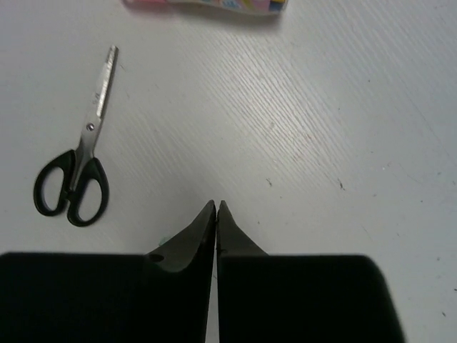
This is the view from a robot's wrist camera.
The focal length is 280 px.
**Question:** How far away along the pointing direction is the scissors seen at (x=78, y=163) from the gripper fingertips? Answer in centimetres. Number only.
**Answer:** 7.8

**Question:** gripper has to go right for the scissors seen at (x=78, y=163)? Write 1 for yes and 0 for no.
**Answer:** 0

